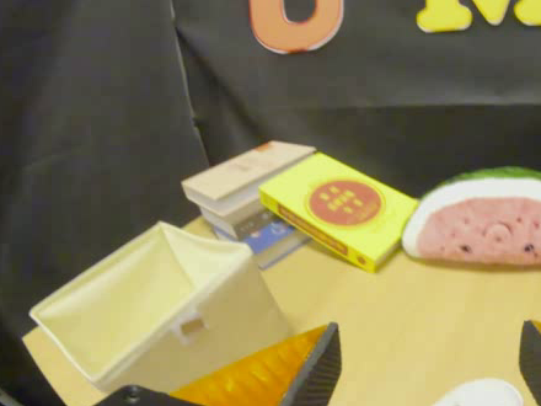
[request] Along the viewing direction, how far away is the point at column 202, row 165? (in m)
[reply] About 1.280m
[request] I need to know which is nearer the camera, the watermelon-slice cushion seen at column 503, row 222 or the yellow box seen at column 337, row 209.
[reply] The watermelon-slice cushion
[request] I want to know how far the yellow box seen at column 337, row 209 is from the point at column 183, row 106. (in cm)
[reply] About 76.2cm
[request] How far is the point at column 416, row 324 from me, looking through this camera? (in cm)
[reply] About 46.1cm
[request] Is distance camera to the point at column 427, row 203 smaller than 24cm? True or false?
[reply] False
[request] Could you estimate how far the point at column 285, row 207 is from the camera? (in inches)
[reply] About 26.9in
